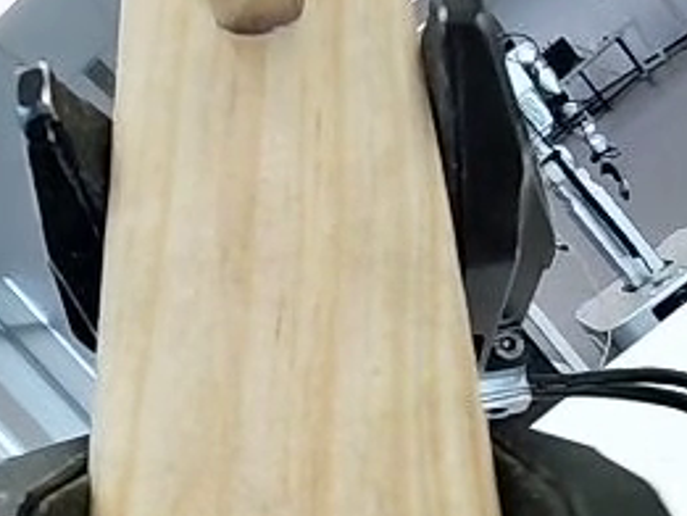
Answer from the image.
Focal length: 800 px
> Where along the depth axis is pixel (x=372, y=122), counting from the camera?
99 millimeters
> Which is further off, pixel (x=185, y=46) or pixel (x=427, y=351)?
pixel (x=185, y=46)
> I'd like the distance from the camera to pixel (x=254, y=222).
93 millimeters
